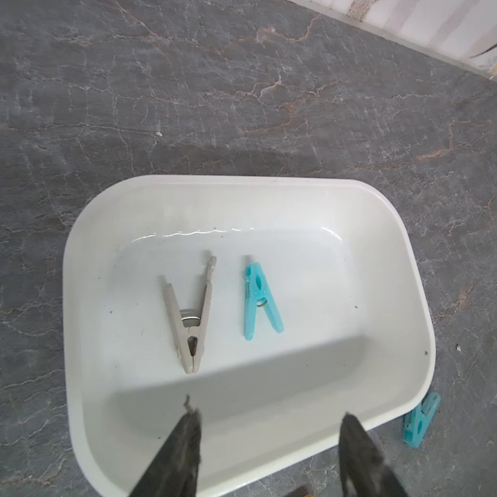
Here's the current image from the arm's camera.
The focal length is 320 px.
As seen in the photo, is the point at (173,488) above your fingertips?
No
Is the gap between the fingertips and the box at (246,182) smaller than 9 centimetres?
No
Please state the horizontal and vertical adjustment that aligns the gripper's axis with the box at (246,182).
Left by 1.3 centimetres / up by 2.6 centimetres
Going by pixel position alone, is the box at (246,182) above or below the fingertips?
Above
